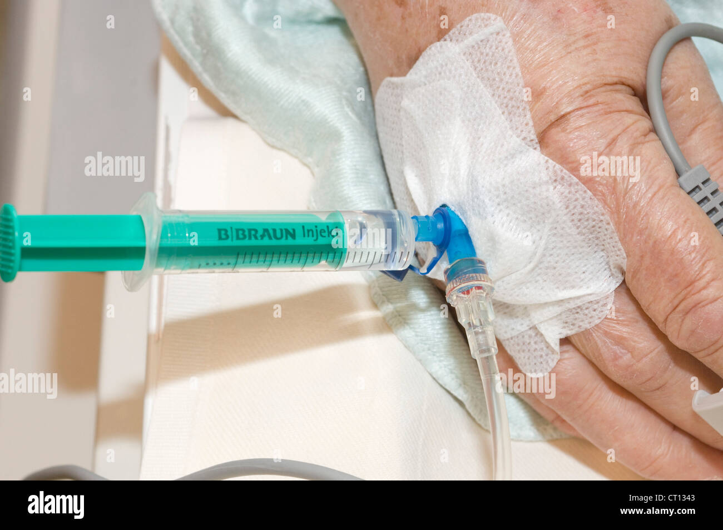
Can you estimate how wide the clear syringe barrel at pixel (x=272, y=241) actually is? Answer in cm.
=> roughly 1.3 centimeters
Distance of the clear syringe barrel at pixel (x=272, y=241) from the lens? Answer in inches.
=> roughly 8.2 inches
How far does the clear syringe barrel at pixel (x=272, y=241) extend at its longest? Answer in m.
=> roughly 0.061 meters
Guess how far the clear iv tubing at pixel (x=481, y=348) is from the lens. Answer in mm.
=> roughly 206 millimeters
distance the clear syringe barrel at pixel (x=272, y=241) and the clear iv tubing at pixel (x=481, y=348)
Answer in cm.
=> roughly 5.3 centimeters
